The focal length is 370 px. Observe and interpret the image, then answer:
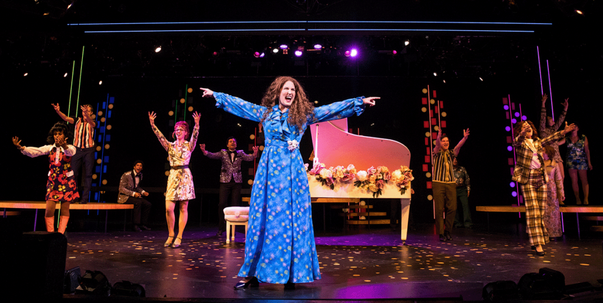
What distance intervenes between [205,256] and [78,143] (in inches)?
174

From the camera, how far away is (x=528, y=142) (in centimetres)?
478

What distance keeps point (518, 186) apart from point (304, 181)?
875 cm

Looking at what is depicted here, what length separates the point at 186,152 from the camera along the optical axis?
529cm

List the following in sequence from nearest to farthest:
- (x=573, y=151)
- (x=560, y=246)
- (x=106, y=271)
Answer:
1. (x=106, y=271)
2. (x=560, y=246)
3. (x=573, y=151)

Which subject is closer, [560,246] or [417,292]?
[417,292]

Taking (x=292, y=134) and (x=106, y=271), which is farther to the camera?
(x=106, y=271)

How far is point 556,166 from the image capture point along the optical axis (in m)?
7.05

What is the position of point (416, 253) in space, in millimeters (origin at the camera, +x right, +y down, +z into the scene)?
(1479, 1316, 4766)

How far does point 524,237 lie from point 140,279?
6.50 meters

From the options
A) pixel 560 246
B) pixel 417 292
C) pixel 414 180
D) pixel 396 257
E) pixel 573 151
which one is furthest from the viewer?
pixel 414 180

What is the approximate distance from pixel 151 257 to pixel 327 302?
10.1ft

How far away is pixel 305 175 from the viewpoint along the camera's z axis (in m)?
2.95

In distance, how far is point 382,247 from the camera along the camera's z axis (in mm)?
5398

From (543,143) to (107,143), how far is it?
10.1m

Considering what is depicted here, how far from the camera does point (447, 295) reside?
2.62 metres

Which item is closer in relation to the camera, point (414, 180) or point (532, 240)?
point (532, 240)

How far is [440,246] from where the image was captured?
18.0 ft

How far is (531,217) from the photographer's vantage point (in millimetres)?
4598

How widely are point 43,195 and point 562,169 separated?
39.6 ft

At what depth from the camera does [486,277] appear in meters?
3.28

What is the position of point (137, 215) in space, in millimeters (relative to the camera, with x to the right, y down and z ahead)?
(-3504, 1371, 7926)

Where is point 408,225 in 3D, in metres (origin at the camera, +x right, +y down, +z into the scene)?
(2.51, 1.72, 8.68)
